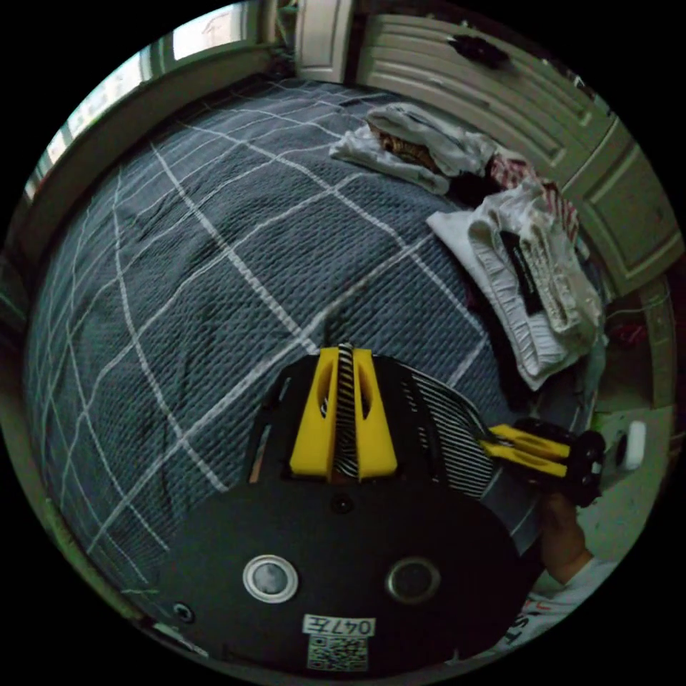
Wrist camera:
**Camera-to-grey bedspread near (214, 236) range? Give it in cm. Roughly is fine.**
30

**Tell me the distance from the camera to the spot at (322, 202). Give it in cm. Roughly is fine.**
33

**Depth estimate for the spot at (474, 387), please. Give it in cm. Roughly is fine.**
29

